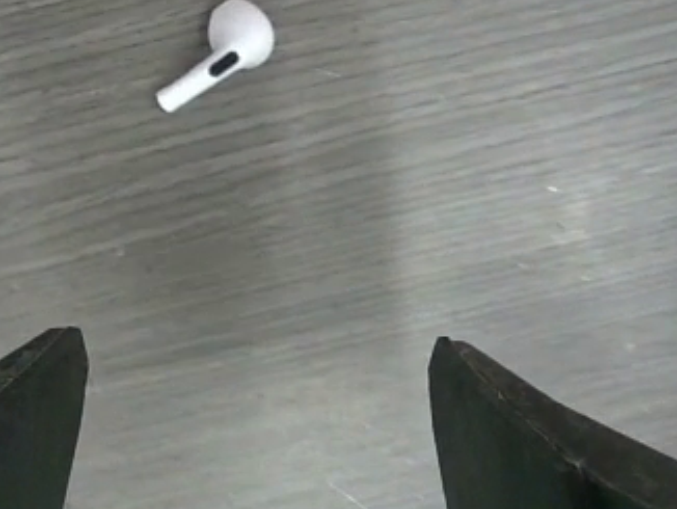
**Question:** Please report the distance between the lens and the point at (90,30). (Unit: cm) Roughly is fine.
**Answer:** 19

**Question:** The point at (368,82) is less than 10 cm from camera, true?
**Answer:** No.

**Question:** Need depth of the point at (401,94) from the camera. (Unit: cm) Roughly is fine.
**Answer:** 21

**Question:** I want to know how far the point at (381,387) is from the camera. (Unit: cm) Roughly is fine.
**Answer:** 22

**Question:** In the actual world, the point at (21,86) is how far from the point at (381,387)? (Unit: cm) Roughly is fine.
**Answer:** 12

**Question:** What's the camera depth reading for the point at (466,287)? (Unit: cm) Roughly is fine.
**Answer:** 22

